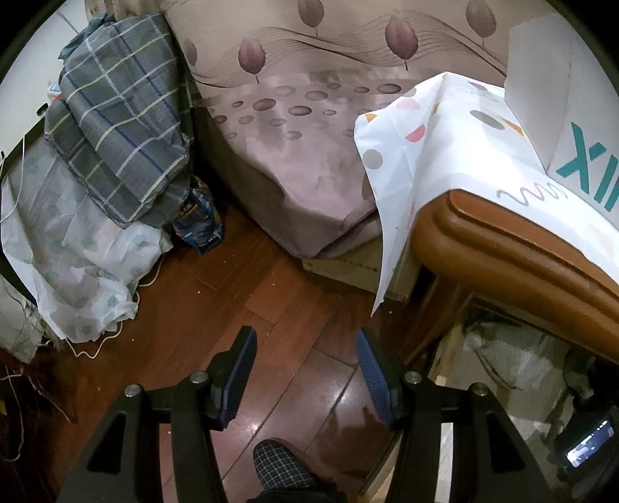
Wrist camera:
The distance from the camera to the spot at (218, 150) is six hundred twenty-nine millimetres.
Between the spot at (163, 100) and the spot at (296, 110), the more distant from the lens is the spot at (163, 100).
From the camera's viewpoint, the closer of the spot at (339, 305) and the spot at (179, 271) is the spot at (339, 305).
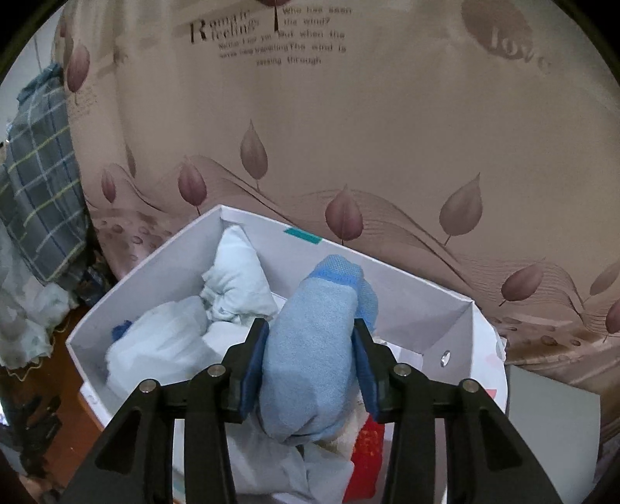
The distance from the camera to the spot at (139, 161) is three hundred fifty-nine millimetres.
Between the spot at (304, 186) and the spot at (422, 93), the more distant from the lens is the spot at (304, 186).
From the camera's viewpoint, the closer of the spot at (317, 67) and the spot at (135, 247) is the spot at (317, 67).
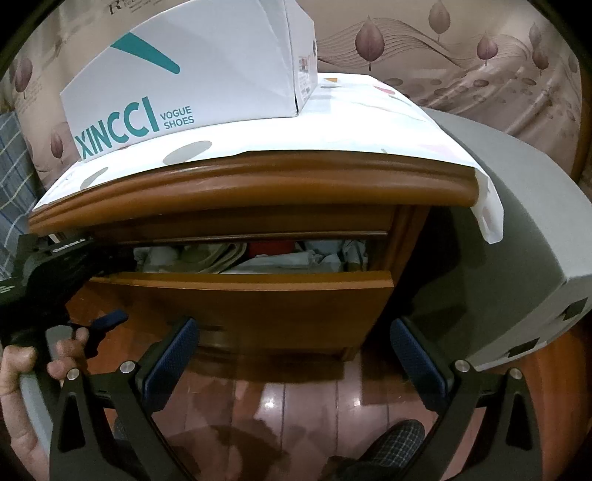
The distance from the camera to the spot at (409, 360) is eighty-three millimetres.
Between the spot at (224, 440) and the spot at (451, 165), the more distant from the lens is the spot at (224, 440).
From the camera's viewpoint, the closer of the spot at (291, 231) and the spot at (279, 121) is the spot at (279, 121).
